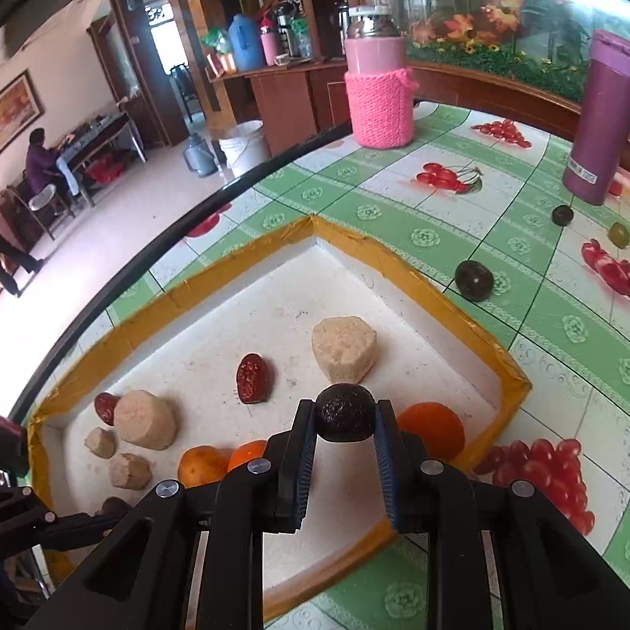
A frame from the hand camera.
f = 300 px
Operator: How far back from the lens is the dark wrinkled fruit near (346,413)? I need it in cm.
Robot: 11.5 centimeters
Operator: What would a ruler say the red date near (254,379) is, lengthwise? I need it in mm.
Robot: 29 millimeters
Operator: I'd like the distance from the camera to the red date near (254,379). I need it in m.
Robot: 0.166 meters
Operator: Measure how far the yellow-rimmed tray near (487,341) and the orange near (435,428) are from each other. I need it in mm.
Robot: 46 millimeters
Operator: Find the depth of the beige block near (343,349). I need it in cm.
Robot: 14.9 centimeters
